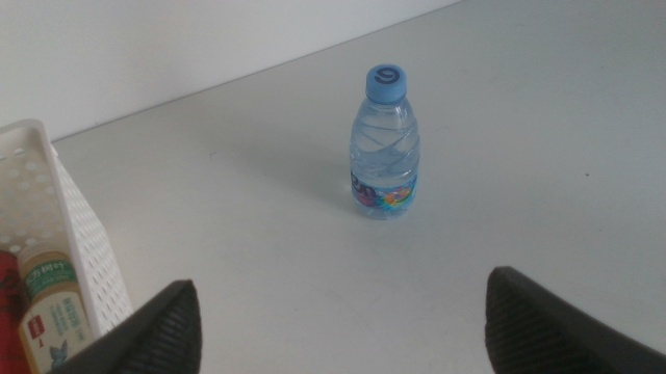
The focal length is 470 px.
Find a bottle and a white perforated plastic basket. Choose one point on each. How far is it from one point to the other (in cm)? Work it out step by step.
Bottle: at (385, 144), depth ≈ 39.1 cm
White perforated plastic basket: at (37, 219), depth ≈ 42.6 cm
Gap across the image ≈ 31.5 cm
Depth gap = 42.6 - 39.1 = 3.5 cm
Distance = √(gap across the image² + depth gap²) = √(31.5² + 3.5²) = 31.7 cm
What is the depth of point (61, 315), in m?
0.37
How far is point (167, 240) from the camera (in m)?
0.47
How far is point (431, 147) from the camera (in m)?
0.52
